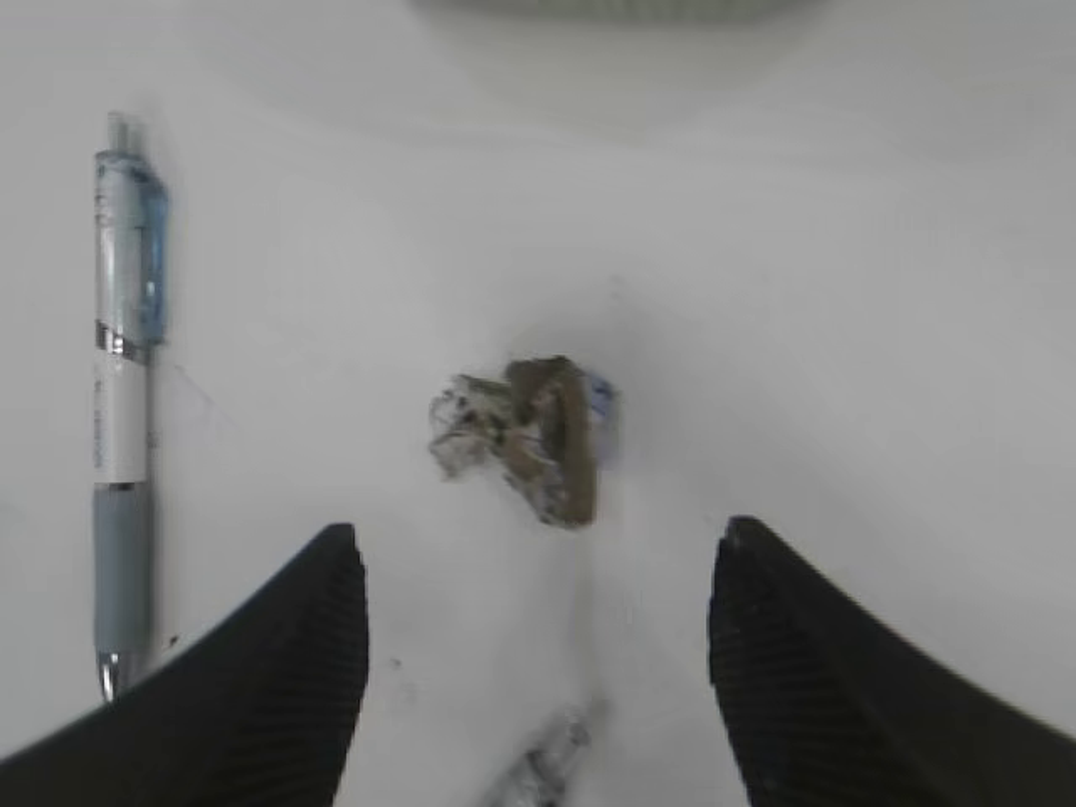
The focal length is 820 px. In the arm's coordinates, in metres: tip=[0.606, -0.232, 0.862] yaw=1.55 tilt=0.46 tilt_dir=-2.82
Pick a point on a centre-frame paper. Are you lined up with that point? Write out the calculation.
Centre-frame paper: pixel (535, 434)
Where the gripper would land: (569, 493)
Offset right in the picture: about -0.006 m
Offset up in the picture: about 0.013 m
Picture right, in the arm's axes = (cos(yaw), sin(yaw)) = (cos(1.55), sin(1.55)) = (0.021, 1.000)
Picture up, in the arm's axes = (-sin(yaw), cos(yaw)) = (-1.000, 0.021)
Move = offset right * picture right + offset up * picture up = -0.006 * (0.021, 1.000) + 0.013 * (-1.000, 0.021) = (-0.013, -0.006) m
Goal = tip + move = (0.606, -0.232) + (-0.013, -0.006) = (0.593, -0.238) m
Length of the move = sqrt((-0.013)^2 + (-0.006)^2) = 0.014 m
Lined up (within 0.02 m)? 0.014 < 0.02, so yes
